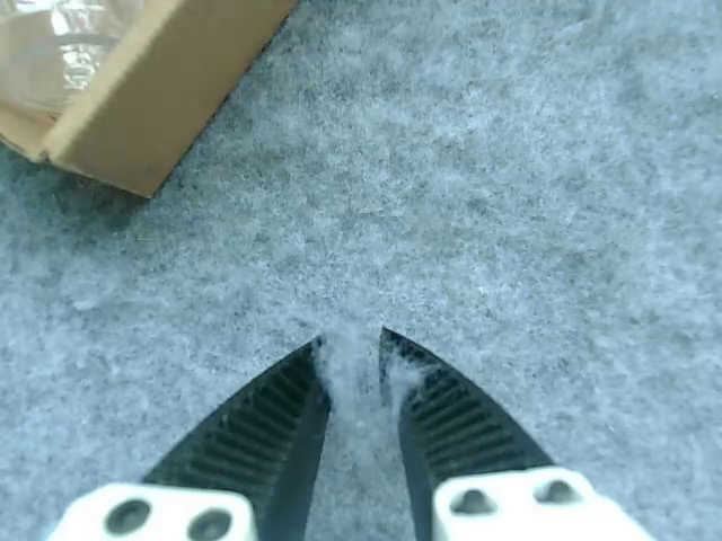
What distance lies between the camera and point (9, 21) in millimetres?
112

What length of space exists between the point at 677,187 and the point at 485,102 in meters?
0.052

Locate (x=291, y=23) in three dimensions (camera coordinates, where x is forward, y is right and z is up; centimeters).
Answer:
(13.9, -1.9, 6.7)

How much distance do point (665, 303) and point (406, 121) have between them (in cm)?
8.0

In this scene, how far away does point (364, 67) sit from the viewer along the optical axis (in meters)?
0.136

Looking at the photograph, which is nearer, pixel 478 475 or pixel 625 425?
pixel 478 475

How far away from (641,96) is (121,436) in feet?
0.533

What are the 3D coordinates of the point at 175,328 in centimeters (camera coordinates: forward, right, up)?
(13.8, -5.0, -1.6)

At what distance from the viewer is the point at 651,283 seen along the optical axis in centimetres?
12.7

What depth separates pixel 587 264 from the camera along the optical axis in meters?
0.129

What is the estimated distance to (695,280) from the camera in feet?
0.416

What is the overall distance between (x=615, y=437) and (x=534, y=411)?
0.067 feet

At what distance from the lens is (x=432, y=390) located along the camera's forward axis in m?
0.111

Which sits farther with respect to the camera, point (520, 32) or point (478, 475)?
point (520, 32)

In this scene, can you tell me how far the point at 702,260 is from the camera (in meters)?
0.127

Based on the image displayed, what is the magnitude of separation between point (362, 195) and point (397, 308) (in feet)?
0.102

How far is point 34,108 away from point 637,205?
0.483ft

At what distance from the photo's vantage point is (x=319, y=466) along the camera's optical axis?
13.3 centimetres

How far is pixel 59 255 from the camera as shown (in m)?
0.142

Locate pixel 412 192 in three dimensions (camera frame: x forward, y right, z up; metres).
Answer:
(0.134, 0.014, 0.020)

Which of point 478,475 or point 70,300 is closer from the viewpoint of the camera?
point 478,475
